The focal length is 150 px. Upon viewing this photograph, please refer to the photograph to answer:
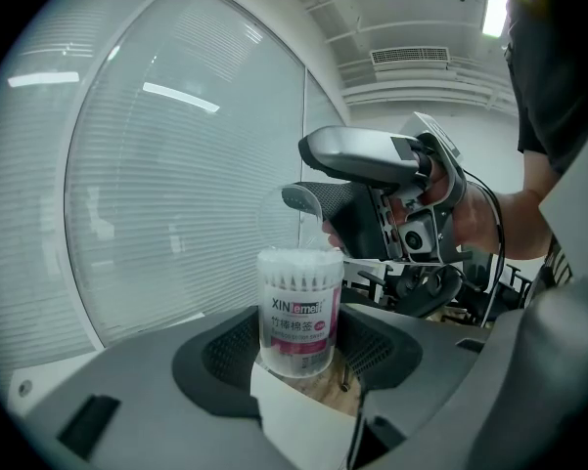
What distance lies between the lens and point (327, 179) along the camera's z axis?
1.241 metres

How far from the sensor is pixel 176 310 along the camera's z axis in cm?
40.9

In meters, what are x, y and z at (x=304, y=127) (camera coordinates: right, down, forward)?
(0.073, -0.736, 0.876)

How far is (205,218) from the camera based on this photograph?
489 mm

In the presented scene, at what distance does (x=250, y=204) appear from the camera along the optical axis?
64.5 centimetres

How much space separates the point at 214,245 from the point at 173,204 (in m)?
0.211

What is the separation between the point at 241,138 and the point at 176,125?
265mm

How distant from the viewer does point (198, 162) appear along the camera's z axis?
0.429m

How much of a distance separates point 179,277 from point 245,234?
31.8 centimetres

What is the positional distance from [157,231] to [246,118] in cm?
57.3

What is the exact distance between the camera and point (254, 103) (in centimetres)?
55.1

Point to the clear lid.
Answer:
(287, 221)

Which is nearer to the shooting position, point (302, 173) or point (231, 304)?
point (231, 304)

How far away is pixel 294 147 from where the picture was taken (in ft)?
2.705

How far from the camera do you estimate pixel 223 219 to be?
1.790 ft

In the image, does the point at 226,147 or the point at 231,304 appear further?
the point at 231,304

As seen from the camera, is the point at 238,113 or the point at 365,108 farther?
the point at 365,108

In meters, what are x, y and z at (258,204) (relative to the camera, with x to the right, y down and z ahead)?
(-0.167, -0.144, 0.680)

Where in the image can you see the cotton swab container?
[297, 315]
